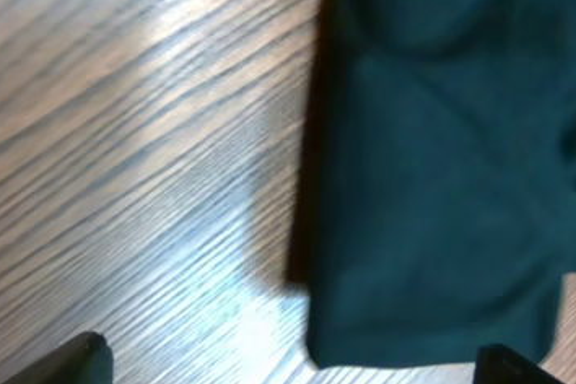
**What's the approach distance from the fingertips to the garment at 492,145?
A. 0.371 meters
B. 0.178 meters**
B

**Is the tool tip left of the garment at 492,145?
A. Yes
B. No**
A

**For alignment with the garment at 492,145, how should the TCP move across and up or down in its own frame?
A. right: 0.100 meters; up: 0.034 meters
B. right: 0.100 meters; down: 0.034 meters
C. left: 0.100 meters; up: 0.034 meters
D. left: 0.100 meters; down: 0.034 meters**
B

